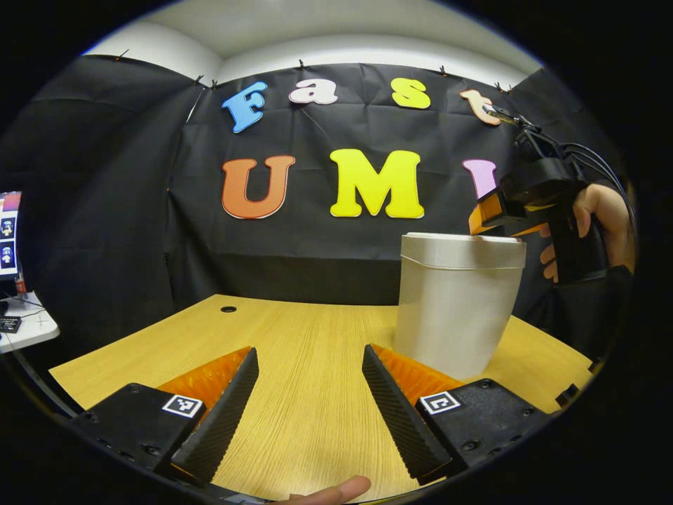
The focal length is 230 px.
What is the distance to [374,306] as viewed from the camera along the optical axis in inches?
27.19

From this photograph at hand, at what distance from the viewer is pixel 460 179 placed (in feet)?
2.557

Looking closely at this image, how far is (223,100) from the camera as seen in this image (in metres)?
0.732

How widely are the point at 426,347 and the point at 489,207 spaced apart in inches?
9.24

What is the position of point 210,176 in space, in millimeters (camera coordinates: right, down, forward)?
(-486, -348, 736)

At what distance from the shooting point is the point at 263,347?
0.403 metres

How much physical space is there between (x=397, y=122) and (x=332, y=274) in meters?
0.758

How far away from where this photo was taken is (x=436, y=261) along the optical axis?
0.271 meters

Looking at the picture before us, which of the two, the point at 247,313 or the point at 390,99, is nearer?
the point at 247,313

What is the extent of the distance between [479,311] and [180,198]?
1014mm

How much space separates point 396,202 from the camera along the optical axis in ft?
2.548

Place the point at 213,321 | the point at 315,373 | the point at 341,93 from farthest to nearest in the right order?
the point at 341,93 → the point at 213,321 → the point at 315,373

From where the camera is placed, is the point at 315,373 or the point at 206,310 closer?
the point at 315,373

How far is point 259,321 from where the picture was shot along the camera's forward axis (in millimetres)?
532

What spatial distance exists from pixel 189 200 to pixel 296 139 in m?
0.504

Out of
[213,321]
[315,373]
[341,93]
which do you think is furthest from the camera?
[341,93]

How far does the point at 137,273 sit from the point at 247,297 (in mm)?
456

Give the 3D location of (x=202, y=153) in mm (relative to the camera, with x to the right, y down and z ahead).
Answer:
(-544, -483, 732)

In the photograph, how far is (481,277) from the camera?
10.05 inches

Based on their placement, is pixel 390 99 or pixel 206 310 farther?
pixel 390 99

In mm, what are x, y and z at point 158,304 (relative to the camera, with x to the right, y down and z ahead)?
(-701, 234, 658)

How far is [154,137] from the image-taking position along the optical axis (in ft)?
1.906

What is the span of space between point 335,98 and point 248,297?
998mm
